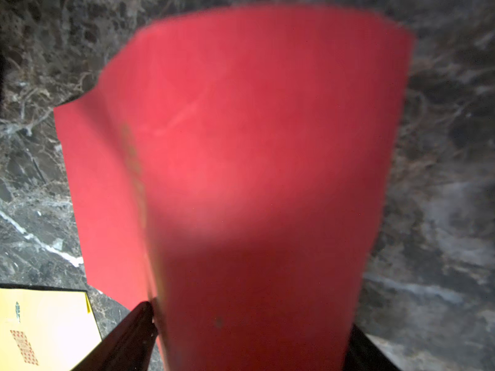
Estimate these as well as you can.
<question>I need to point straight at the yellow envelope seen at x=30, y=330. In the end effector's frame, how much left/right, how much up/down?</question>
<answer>Go 18.7 cm left and 10.5 cm down.</answer>
